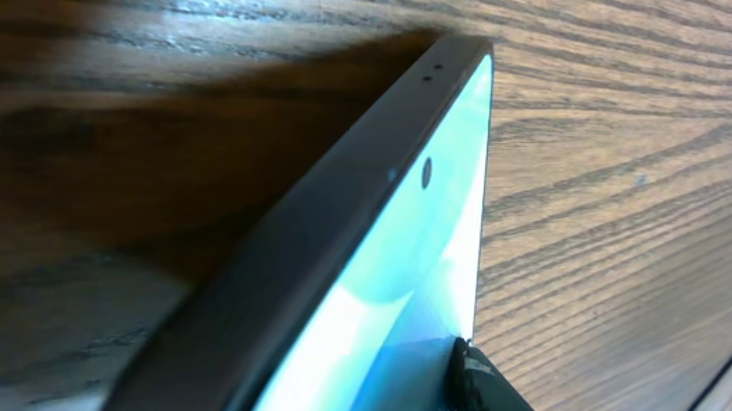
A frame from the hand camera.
> How far do you reckon the spot at <693, 25> is from the spot at <244, 212>?
A: 230 millimetres
B: 164 millimetres
C: 116 millimetres
D: 82 millimetres
C: 116 millimetres
> Work out whether the spot at <494, 239> or the spot at <244, 212> is the more distant one.
A: the spot at <494, 239>
B: the spot at <244, 212>
A: the spot at <494, 239>
> Where along the depth axis is the spot at <361, 3>, counting from the camera?
A: 66 millimetres
B: 211 millimetres
C: 37 millimetres
D: 118 millimetres
A: 66 millimetres
> the depth at the spot at <693, 25>?
A: 61 millimetres
B: 108 millimetres
C: 34 millimetres
B: 108 millimetres
> Next: the spot at <565, 213> or the spot at <731, 349>, which is closer to the camera?
A: the spot at <731, 349>
B: the spot at <565, 213>
B: the spot at <565, 213>
> The spot at <431, 234> — depth?
A: 25 millimetres
B: 69 millimetres
C: 15 millimetres
D: 42 millimetres
B: 69 millimetres
> What is the direct line distance between the spot at <431, 234> and the spot at <361, 3>?
A: 70 millimetres
B: 36 millimetres
C: 18 millimetres
B: 36 millimetres
